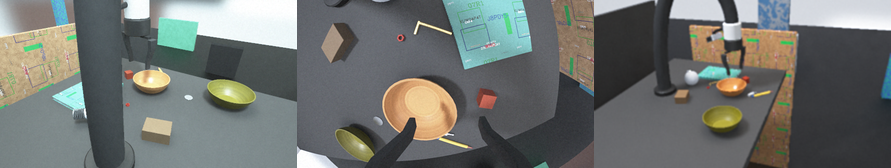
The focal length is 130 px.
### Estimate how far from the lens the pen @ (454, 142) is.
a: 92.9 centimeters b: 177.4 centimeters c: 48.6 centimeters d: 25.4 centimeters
d: 25.4 centimeters

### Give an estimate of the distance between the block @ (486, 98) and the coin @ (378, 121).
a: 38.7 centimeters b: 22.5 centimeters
b: 22.5 centimeters

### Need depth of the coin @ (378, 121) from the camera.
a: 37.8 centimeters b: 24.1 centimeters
b: 24.1 centimeters

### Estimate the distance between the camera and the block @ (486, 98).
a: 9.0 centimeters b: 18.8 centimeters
b: 18.8 centimeters

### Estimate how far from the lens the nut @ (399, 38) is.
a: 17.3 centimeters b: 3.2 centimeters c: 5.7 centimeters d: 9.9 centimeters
a: 17.3 centimeters

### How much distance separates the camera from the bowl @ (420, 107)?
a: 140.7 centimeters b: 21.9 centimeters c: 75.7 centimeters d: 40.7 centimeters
b: 21.9 centimeters

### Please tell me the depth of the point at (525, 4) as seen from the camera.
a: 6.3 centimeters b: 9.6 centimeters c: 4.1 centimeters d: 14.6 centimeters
d: 14.6 centimeters

